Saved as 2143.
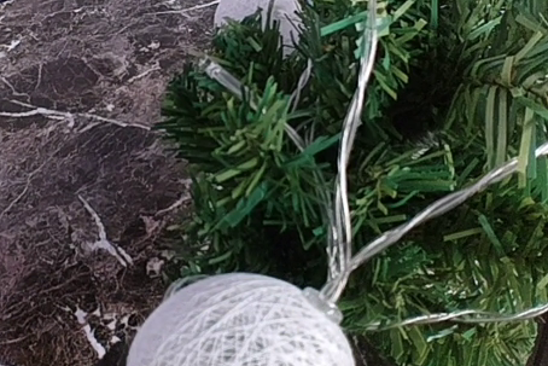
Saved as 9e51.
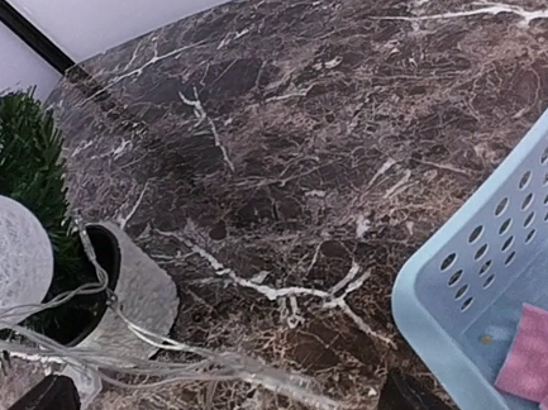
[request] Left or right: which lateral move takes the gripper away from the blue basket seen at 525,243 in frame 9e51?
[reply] left
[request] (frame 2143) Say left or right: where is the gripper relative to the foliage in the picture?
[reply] left
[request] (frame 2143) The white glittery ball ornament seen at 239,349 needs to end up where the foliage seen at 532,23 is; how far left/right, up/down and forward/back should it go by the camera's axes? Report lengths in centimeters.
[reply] right 7.3 centimetres, up 6.6 centimetres, forward 1.3 centimetres
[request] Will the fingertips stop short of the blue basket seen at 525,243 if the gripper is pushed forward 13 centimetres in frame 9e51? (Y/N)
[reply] N
